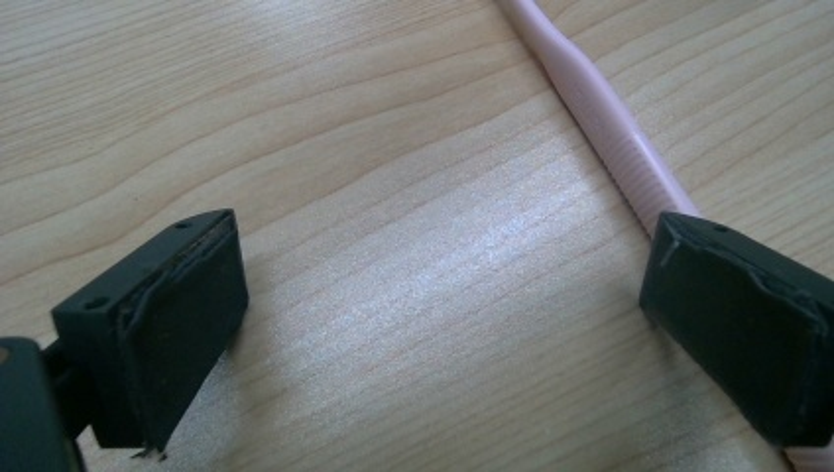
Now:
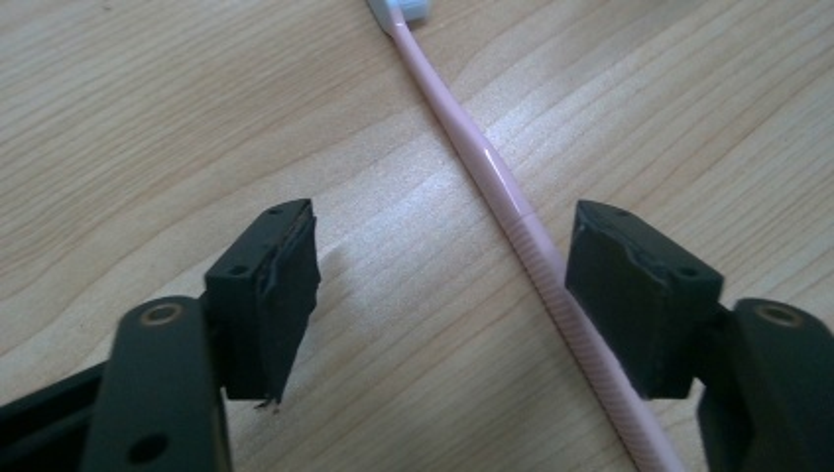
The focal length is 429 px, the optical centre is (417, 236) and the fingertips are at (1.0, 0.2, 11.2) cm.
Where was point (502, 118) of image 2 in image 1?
[622, 48]
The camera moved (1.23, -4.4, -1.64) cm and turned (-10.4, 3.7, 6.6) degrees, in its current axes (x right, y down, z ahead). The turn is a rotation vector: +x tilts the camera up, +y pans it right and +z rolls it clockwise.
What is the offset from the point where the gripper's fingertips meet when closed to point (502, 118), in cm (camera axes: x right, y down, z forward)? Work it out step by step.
In image 1: (622, 48)
Lens distortion: small
With the camera's turn undone = (622, 48) rotated by (10.4, -3.7, -6.6) degrees = (580, -70)
Shift in y = -70 − 118 = -188 px
Pixels from centre = -70 − 236 = -306 px
Depth = (focal length × move down − pixels from centre × move ahead) ÷ shift = (429 × (-4.4) − (-306) × (-1.64)) ÷ (-188) = (-1887.6 − 501.84) ÷ (-188) = -2389.44 ÷ (-188) = 12.7 cm
Right of the camera = (x − centre x) × depth ÷ focal length = (502 − 417) × 12.7 ÷ 429 = 2.5 cm
Down from the camera = (y − centre y) × depth ÷ focal length = (118 − 236) × 12.7 ÷ 429 = -3.5 cm
Offset = (right, down, depth) − fingertips = (2.5, -3.5, 12.7) − (1.0, 0.2, 11.2) = (1.5, -3.7, 1.5) cm
If I closed now, would that point be between the fingertips? no
